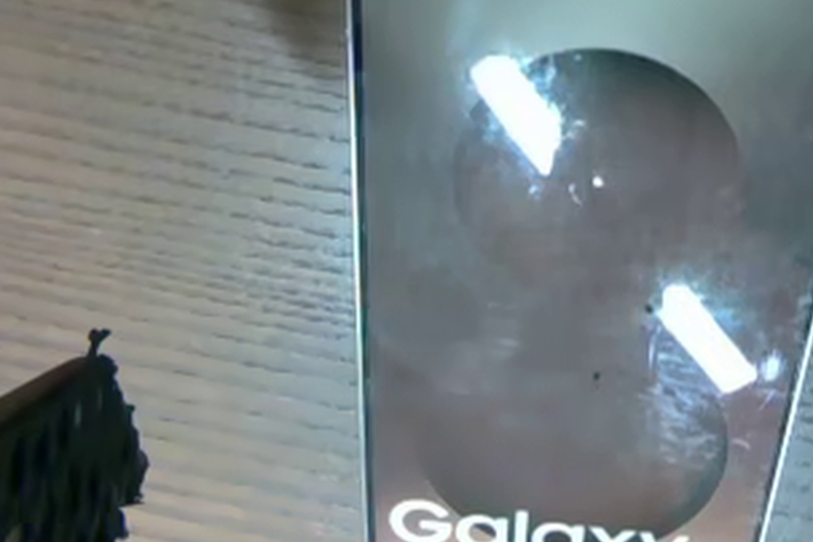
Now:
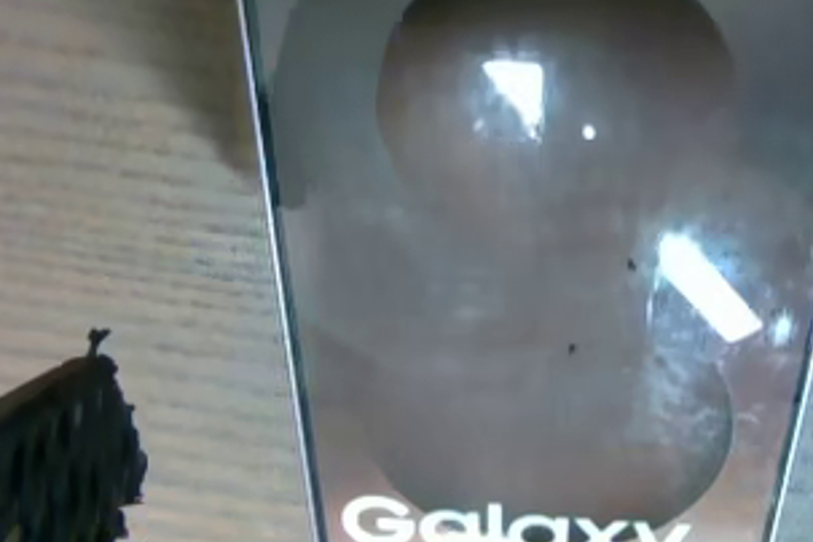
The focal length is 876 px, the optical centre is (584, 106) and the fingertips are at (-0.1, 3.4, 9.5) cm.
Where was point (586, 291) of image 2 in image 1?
[611, 329]
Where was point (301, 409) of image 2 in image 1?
[365, 421]
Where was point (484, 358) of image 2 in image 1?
[523, 382]
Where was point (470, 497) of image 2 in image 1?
[501, 504]
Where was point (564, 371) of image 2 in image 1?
[588, 396]
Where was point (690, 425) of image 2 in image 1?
[693, 447]
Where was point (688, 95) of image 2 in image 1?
[702, 173]
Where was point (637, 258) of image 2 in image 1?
[654, 304]
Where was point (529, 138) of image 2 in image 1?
[573, 201]
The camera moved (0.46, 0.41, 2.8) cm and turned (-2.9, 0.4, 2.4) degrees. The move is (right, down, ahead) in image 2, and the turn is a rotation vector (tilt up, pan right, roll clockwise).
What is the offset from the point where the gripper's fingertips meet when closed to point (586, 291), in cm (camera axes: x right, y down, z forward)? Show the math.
Same point in image 1: (611, 329)
Lens distortion: small
Corrected for the turn = (611, 329) rotated by (2.9, -0.4, -2.4) degrees = (613, 281)
Shift in x = 613 - 586 = 27 px
Pixels from centre = 613 - 584 = 29 px
Depth = (focal length * move right - pixels from centre * move ahead) / shift = (876 * 0.46 - 29 * 2.8) / 27 = (402.96 - 81.2) / 27 = 321.76 / 27 = 11.9 cm
Right of the camera = (x - centre x) * depth / focal length = (586 - 584) * 11.9 / 876 = 0.0 cm
Down from the camera = (y - centre y) * depth / focal length = (291 - 106) * 11.9 / 876 = 2.5 cm
Offset = (right, down, depth) - fingertips = (0.0, 2.5, 11.9) - (-0.1, 3.4, 9.5) = (0.1, -0.9, 2.4) cm
If I closed now, would that point be between the fingertips? no
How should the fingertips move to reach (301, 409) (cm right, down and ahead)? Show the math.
Same point in image 1: (365, 421)
Lens distortion: small
Corrected for the turn = (365, 421) rotated by (2.9, -0.4, -2.4) degrees = (375, 381)
Shift in x = 375 - 301 = 74 px
Pixels from centre = 375 - 584 = -209 px
Depth = (focal length * move right - pixels from centre * move ahead) / shift = (876 * 0.46 - (-209) * 2.8) / 74 = (402.96 - (-585.2)) / 74 = 988.16 / 74 = 13.4 cm
Right of the camera = (x - centre x) * depth / focal length = (301 - 584) * 13.4 / 876 = -4.3 cm
Down from the camera = (y - centre y) * depth / focal length = (409 - 106) * 13.4 / 876 = 4.6 cm
Offset = (right, down, depth) - fingertips = (-4.3, 4.6, 13.4) - (-0.1, 3.4, 9.5) = (-4.2, 1.2, 3.9) cm
If I closed now, would that point be between the fingertips? no
